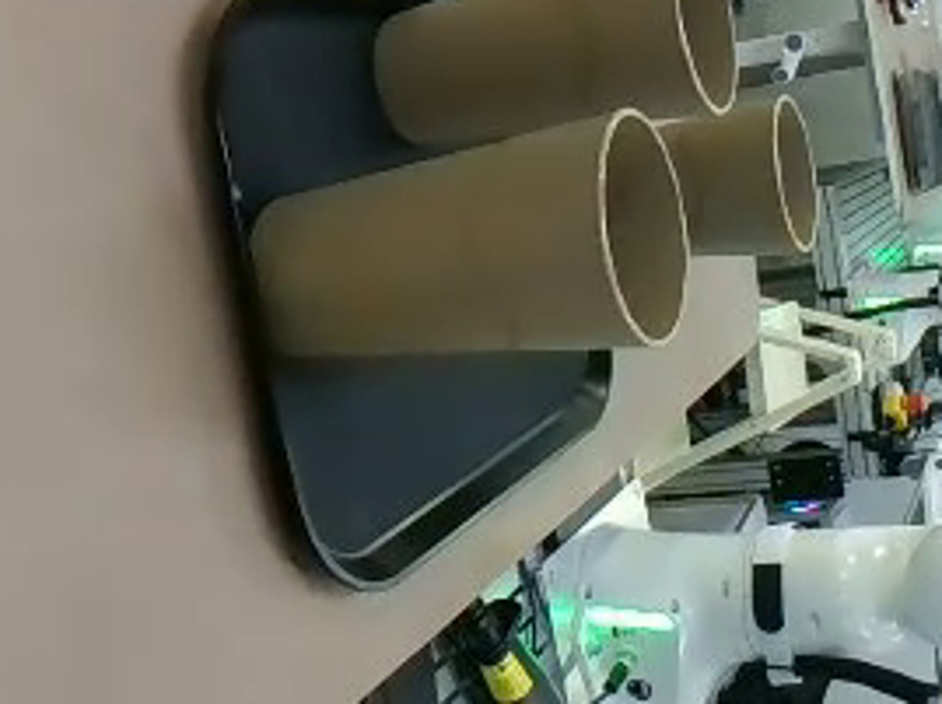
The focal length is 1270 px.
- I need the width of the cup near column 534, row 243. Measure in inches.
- 2.7 inches
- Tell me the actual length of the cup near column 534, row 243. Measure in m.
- 0.162 meters
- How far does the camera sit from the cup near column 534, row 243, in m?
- 0.416 meters
